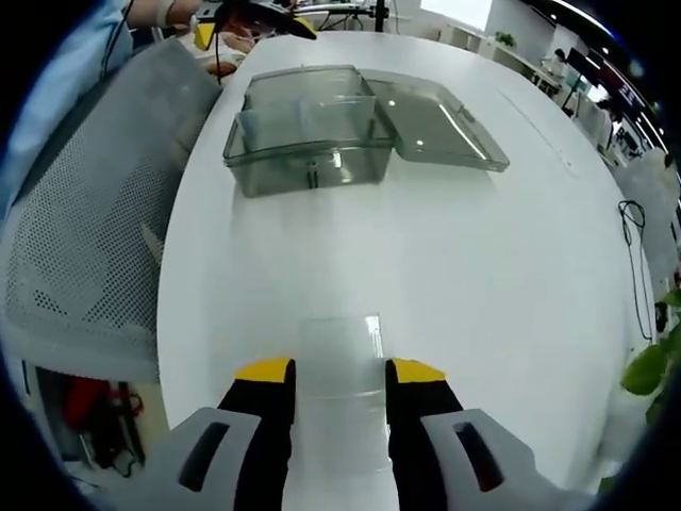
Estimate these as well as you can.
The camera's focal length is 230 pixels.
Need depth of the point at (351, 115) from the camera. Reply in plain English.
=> The distance between the camera and the point at (351, 115) comes out to 15.5 centimetres.
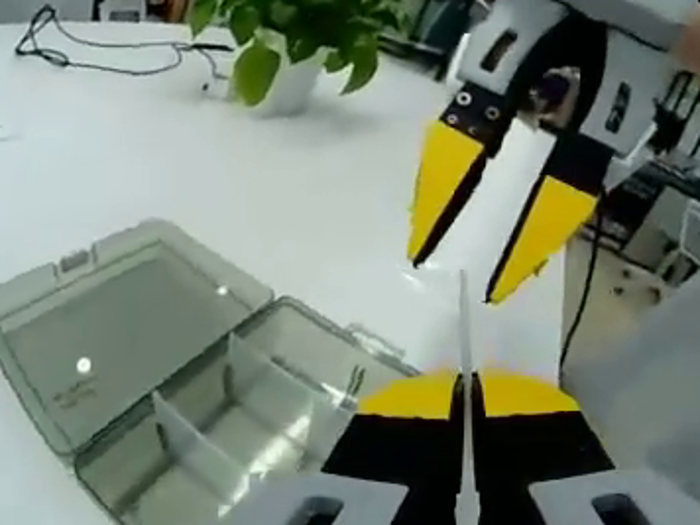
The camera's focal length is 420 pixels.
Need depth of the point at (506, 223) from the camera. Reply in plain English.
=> The distance between the camera and the point at (506, 223) comes out to 55.2 centimetres.
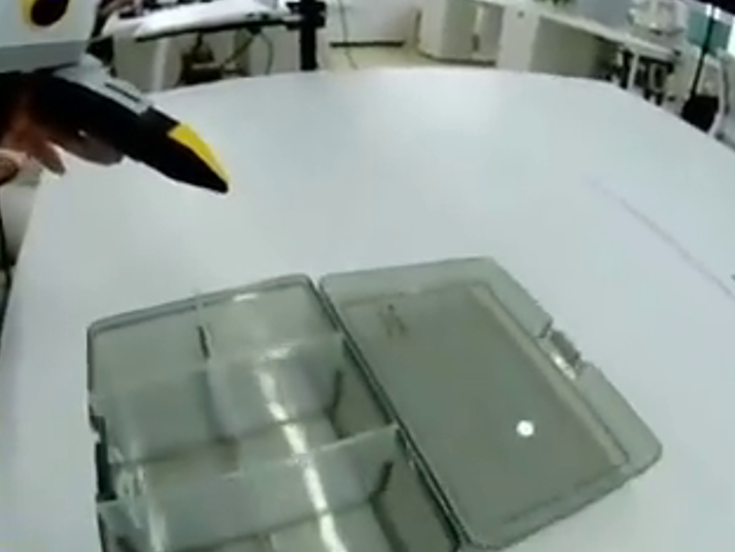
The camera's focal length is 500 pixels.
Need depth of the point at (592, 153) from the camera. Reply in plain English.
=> The distance between the camera and the point at (592, 153) comes out to 59.8 centimetres.
